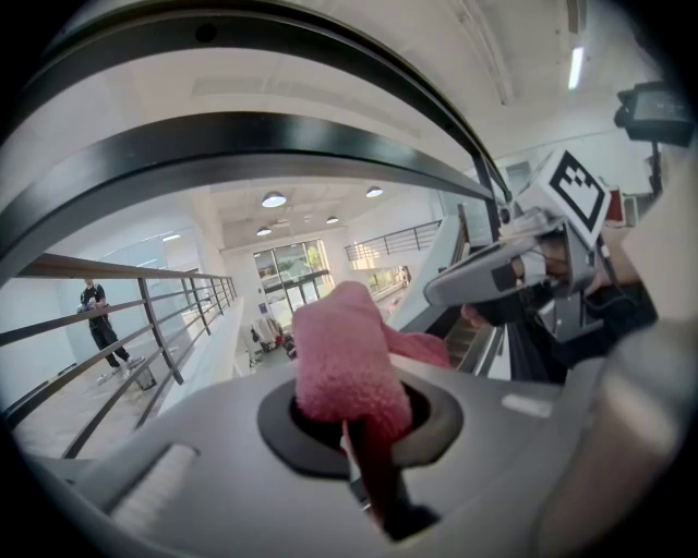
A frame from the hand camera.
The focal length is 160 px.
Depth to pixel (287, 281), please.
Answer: Pixel (287, 281) sits about 715.8 centimeters away.
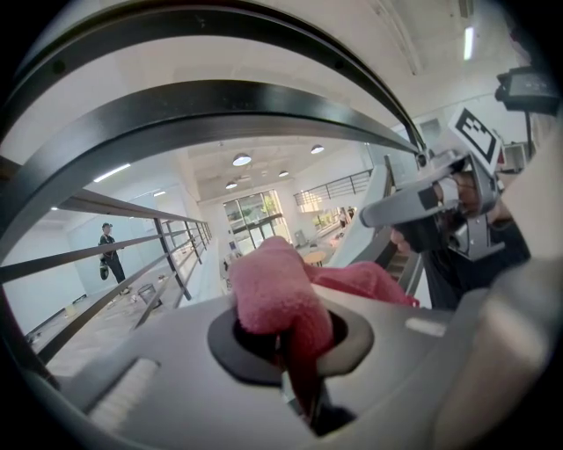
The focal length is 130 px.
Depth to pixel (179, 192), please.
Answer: Pixel (179, 192) sits about 346.1 centimeters away.
